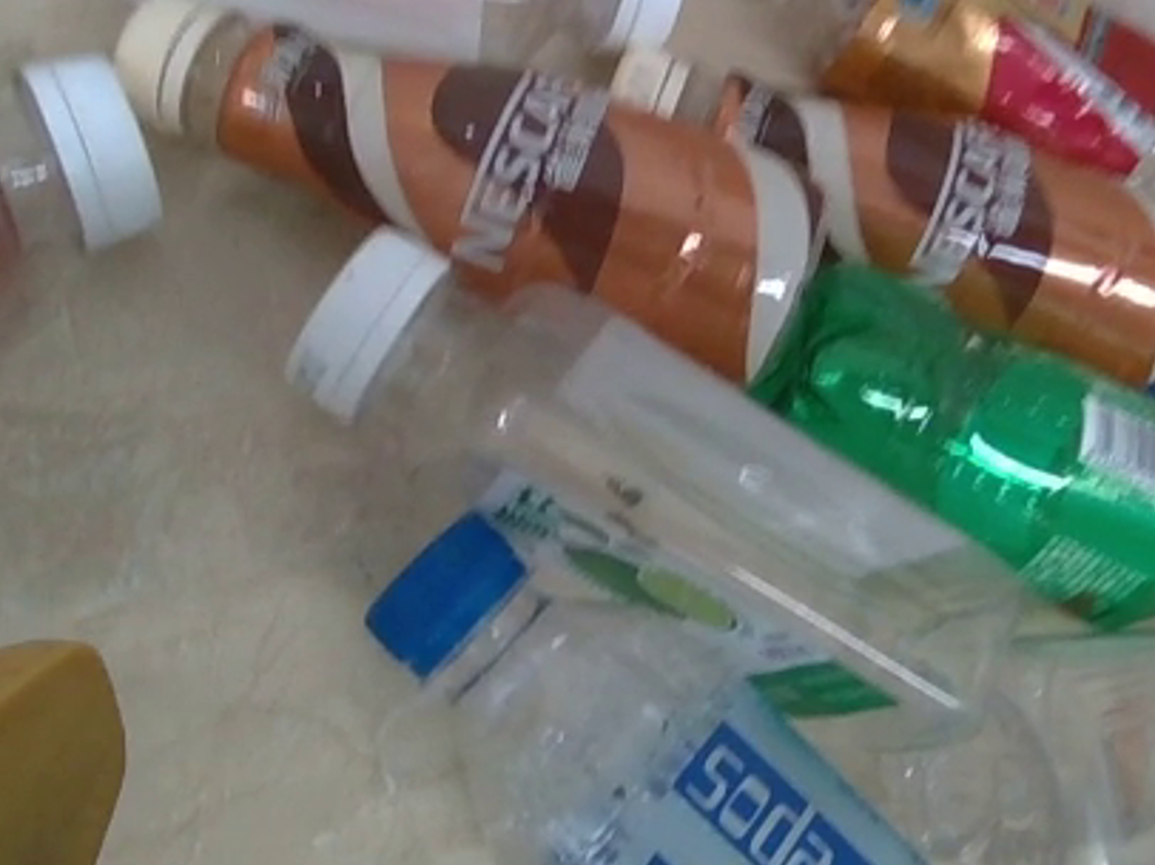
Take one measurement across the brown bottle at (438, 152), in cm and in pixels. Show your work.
Actual span ≈ 16.2 cm
Opposite edges: (122, 34), (796, 286)
Apparent span = √((796 - 122)² + (286 - 34)²) = 720 px
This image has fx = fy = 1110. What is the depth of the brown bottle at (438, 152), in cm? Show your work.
Depth = focal length × actual span / apparent span = 1110 × 16.2 / 720 = 25.0 cm
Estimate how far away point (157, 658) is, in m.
0.23
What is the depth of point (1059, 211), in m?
0.28
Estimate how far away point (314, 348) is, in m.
0.22
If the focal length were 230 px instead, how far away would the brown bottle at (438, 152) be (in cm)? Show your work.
Depth = focal length × actual span / apparent span = 230 × 16.2 / 720 = 5.2 cm
